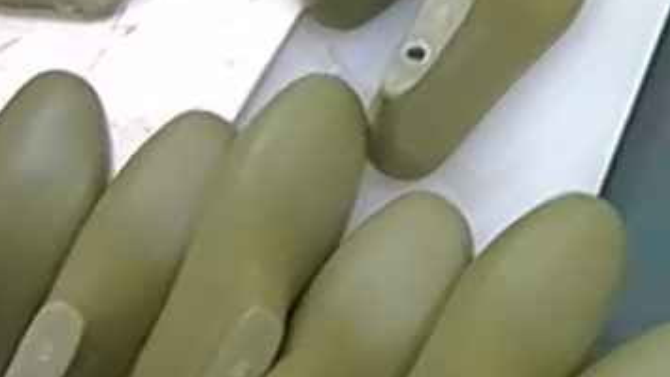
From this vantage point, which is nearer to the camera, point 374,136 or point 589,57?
point 374,136

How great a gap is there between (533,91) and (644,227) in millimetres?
111

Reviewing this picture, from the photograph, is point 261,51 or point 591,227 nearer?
point 591,227

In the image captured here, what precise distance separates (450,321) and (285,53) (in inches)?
9.51

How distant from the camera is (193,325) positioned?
593 mm

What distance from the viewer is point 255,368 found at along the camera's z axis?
0.558 meters

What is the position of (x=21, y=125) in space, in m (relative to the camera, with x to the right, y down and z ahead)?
(-0.191, -0.038, 0.710)

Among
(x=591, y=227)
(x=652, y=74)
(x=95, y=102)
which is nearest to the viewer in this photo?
(x=591, y=227)

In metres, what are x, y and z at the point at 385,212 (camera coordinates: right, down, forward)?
(0.029, 0.013, 0.663)

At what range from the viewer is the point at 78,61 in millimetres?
758

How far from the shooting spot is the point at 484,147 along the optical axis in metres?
0.727

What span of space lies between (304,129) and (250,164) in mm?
39

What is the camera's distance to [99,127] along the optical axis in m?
0.725

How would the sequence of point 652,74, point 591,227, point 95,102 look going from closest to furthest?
1. point 591,227
2. point 95,102
3. point 652,74

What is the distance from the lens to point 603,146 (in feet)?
2.446

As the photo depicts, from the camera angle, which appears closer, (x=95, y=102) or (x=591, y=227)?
(x=591, y=227)

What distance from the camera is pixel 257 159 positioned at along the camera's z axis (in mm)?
657

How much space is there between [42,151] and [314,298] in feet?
0.647

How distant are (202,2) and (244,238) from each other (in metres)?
0.232

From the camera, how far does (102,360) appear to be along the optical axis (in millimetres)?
595

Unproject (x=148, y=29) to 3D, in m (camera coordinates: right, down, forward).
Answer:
(-0.125, -0.106, 0.782)

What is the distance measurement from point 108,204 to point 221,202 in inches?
2.69

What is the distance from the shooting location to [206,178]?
2.171 ft
